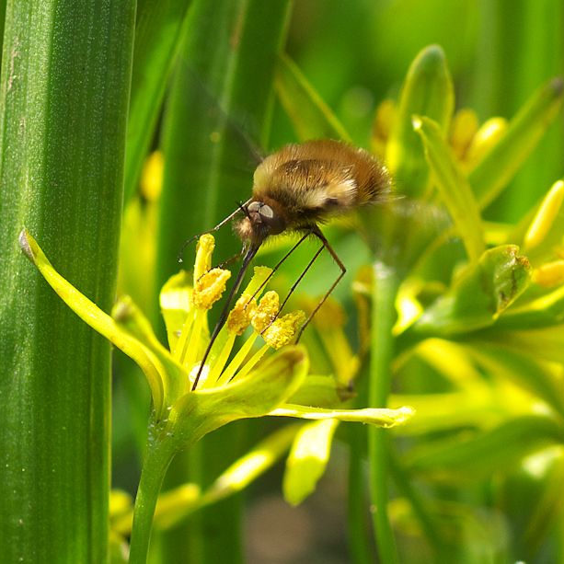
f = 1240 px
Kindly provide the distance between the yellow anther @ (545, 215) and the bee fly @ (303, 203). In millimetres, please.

15

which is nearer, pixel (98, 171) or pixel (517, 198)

pixel (98, 171)

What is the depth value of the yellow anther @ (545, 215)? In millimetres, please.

76

